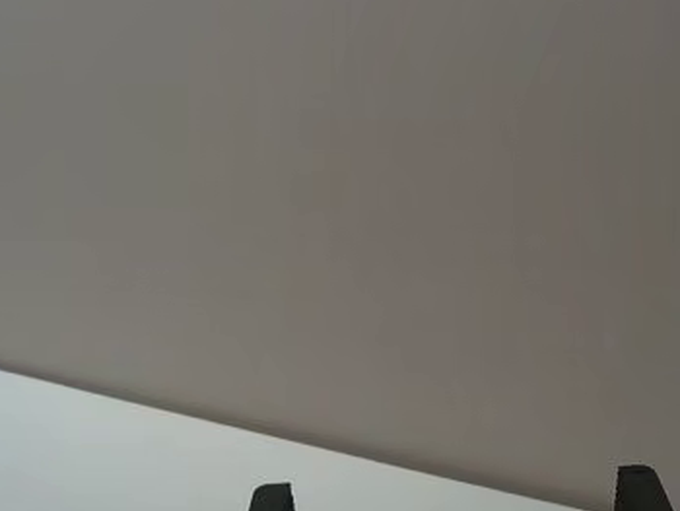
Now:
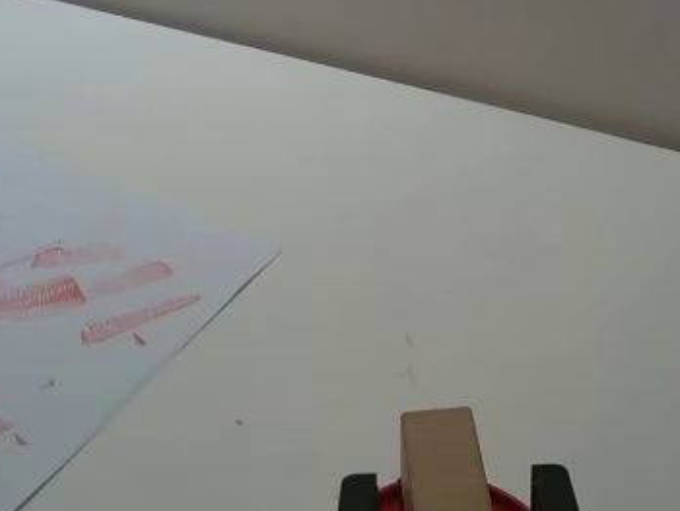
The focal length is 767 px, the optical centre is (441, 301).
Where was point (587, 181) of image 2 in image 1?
out of view
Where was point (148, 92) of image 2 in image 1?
[201, 489]
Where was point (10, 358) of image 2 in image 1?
out of view
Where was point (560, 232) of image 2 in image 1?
out of view
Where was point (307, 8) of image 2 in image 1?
[329, 408]
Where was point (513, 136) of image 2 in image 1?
out of view
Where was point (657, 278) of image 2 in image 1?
out of view
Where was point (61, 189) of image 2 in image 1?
out of view
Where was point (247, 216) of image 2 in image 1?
out of view
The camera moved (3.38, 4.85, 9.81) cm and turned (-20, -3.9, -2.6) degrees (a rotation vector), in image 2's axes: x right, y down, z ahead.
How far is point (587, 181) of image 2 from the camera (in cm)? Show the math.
In image 1: out of view, so can't triangulate
Depth by eye ≈ 34.9 cm
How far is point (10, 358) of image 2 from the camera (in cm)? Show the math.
In image 1: out of view, so can't triangulate
Depth by eye ≈ 25.5 cm
